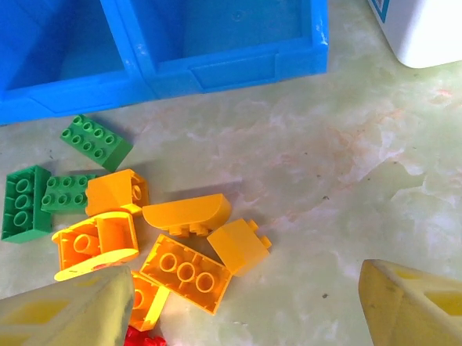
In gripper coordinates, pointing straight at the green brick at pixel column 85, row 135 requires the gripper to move down.
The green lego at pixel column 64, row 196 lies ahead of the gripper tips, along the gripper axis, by 6.2 inches.
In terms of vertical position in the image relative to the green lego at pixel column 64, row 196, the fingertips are further down.
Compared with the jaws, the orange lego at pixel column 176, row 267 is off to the left.
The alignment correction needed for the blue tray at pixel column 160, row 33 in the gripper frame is 2.9 inches to the left and 2.4 inches up.
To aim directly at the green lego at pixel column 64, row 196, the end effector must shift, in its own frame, down.
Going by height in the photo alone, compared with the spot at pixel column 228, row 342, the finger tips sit higher.
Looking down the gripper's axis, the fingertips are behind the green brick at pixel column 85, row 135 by 8.0 inches.
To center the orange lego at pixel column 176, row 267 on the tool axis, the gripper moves 1.9 inches to the left and 3.6 inches down.
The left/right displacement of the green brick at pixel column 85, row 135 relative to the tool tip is 5.9 inches to the left.
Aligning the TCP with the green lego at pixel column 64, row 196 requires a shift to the left.
